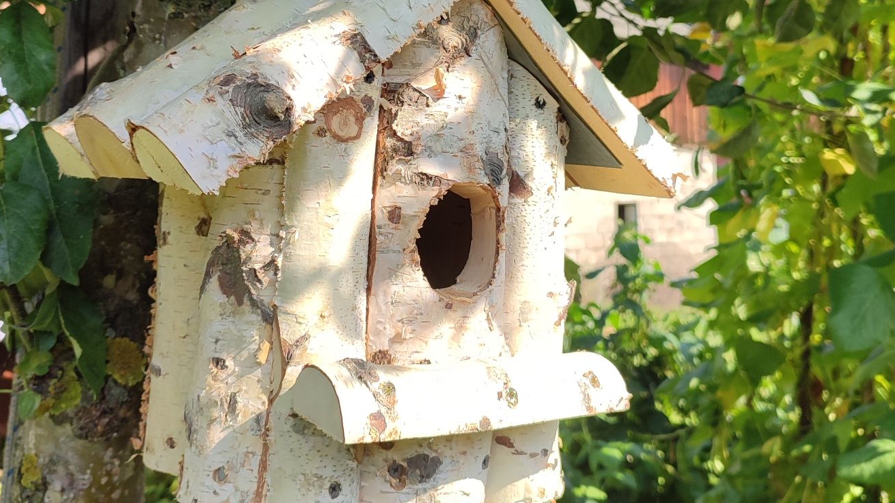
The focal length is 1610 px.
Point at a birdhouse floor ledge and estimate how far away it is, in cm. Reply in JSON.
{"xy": [452, 394], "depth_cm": 87.2}
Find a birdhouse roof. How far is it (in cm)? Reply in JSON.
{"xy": [335, 58], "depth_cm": 85.5}
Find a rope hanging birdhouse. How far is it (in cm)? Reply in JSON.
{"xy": [367, 237], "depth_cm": 90.5}
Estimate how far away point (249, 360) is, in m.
0.885
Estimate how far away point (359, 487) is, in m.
0.882
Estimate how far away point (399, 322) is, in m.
0.914
